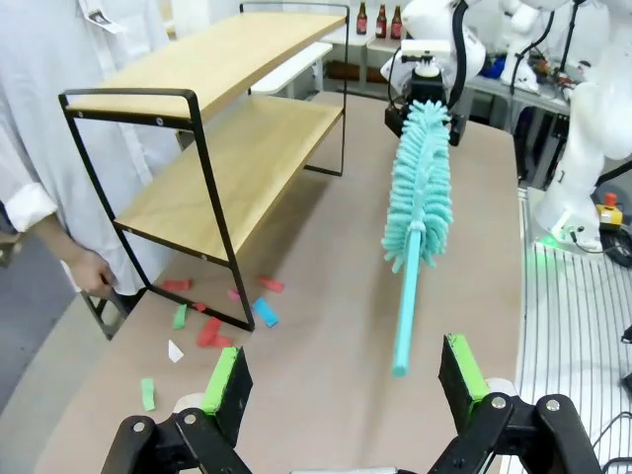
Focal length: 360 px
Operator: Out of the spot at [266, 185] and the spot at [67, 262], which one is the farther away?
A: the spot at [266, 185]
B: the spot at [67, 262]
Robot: B: the spot at [67, 262]
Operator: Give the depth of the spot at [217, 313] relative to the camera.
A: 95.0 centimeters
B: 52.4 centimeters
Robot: B: 52.4 centimeters
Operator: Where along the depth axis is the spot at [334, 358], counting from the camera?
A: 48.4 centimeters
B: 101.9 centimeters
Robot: A: 48.4 centimeters
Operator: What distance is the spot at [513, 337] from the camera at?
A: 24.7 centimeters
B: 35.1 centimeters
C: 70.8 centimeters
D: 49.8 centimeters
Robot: D: 49.8 centimeters
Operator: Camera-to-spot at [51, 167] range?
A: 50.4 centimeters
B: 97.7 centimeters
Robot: A: 50.4 centimeters
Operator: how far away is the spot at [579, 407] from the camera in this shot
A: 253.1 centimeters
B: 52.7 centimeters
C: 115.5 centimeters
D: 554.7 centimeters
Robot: B: 52.7 centimeters
